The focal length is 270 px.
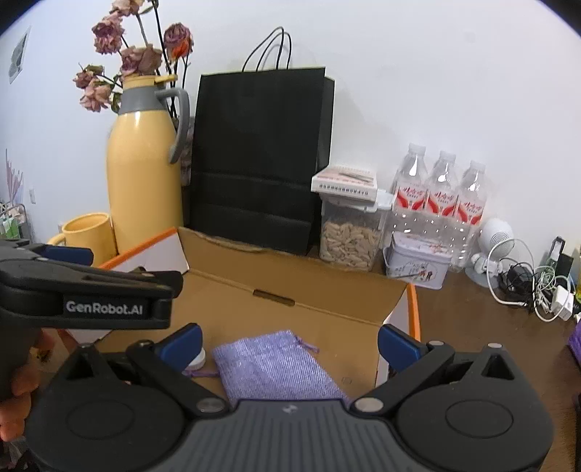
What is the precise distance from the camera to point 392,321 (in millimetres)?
289

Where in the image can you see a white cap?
(199, 358)

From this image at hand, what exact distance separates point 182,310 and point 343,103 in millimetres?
461

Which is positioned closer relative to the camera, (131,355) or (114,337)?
(131,355)

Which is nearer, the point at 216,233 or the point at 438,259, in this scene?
the point at 438,259

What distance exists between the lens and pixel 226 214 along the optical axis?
50.3cm

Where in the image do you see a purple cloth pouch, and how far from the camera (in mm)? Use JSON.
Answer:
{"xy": [276, 367], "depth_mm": 243}

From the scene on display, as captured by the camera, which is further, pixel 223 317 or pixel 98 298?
pixel 223 317

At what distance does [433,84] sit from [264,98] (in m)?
0.323

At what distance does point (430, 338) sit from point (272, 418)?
0.321 metres

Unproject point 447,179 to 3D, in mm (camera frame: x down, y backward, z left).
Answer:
(-152, -426, -291)

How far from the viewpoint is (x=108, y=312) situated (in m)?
0.090

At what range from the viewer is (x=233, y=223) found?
505 millimetres

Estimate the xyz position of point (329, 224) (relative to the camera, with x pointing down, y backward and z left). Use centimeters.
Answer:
(-6.2, -43.8, -6.3)

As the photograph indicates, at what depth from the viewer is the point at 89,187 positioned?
0.760 meters

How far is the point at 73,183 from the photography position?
783 mm

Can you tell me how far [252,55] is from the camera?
0.452 metres

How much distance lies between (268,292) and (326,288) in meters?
0.082

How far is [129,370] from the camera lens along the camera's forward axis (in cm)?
7.5
